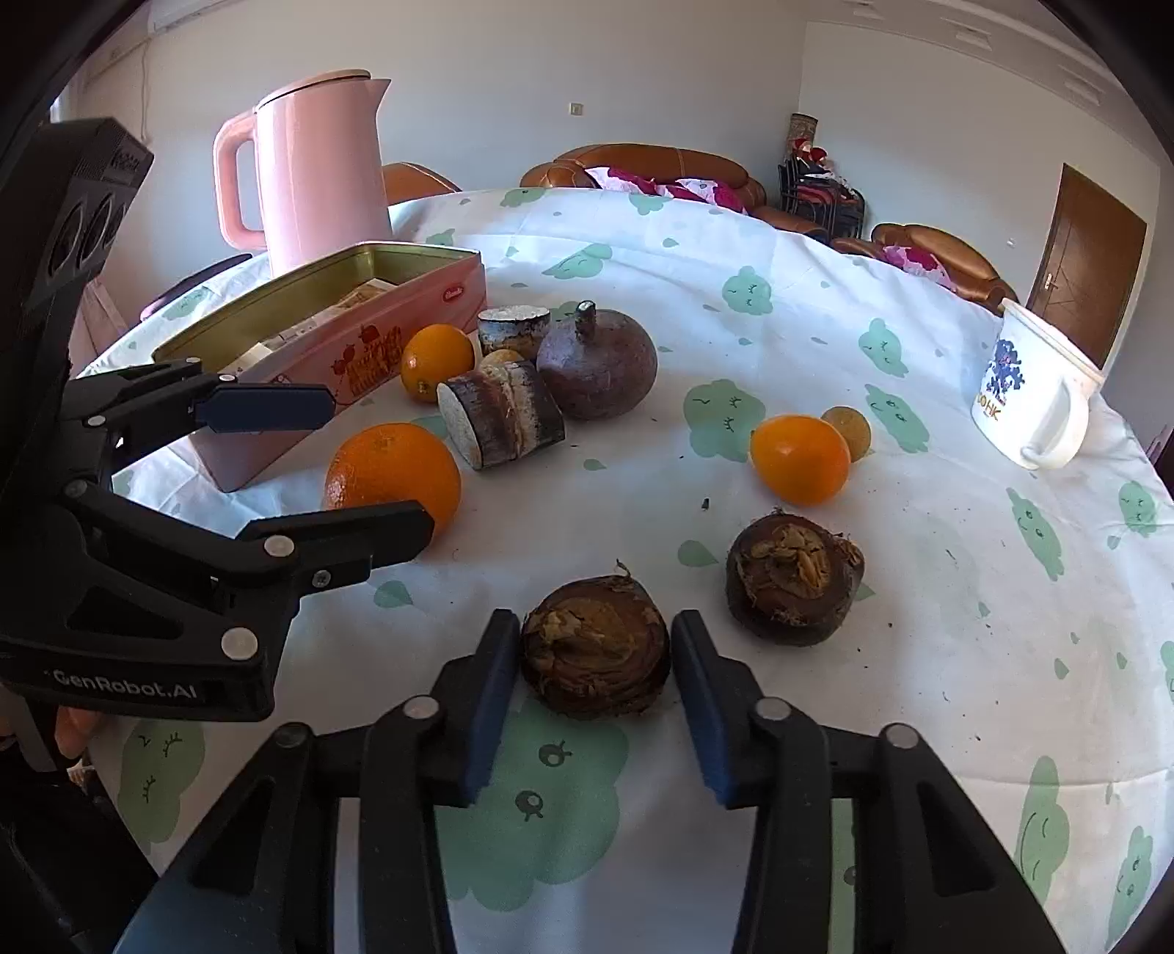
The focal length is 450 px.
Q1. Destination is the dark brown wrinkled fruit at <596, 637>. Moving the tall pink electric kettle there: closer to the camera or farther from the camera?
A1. Closer.

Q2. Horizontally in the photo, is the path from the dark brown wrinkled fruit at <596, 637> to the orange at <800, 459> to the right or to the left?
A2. Right.

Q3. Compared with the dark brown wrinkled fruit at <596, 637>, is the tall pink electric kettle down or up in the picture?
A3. Up.

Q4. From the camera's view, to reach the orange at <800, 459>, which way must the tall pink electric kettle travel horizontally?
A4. Right.

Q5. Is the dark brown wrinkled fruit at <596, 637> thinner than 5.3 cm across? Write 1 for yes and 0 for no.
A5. 1

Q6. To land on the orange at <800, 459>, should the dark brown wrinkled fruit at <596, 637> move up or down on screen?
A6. Up.

